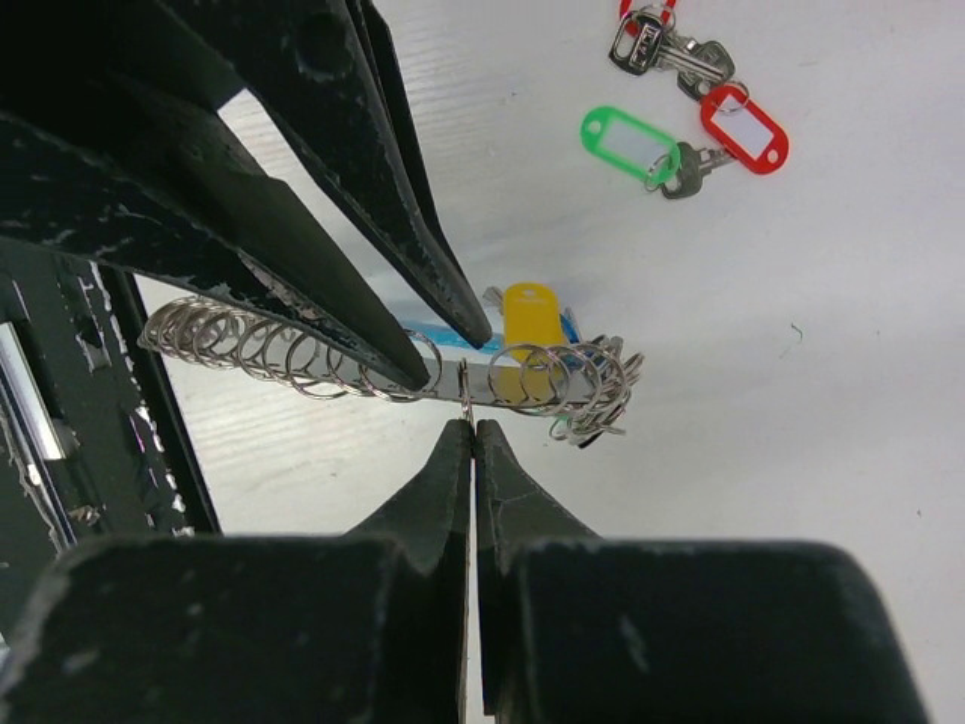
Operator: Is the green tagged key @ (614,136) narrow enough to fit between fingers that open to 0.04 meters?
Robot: Yes
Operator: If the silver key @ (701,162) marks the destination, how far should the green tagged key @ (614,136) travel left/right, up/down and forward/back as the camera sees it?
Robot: Right 0.041 meters / down 0.010 meters / forward 0.004 meters
